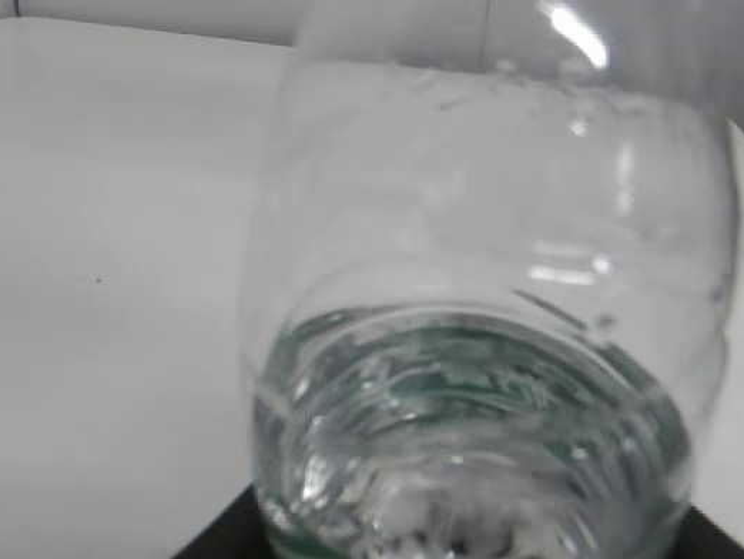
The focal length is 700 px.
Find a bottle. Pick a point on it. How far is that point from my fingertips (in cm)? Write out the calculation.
Where the fingertips would meet: pixel (456, 526), depth ≈ 12.0 cm
Bottle: pixel (489, 270), depth ≈ 30.8 cm
Forward = object depth - fingertip depth = 30.8 - 12.0 = 18.8 cm
Right of the fingertips ≈ 1.9 cm
Down from the fingertips ≈ -5.7 cm
Distance = sqrt(forward^2 + right^2 + down^2) = sqrt(18.8^2 + 1.9^2 + (-5.7)^2) = 19.7 cm
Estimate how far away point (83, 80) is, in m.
0.467
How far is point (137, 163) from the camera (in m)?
0.368
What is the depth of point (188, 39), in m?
0.575
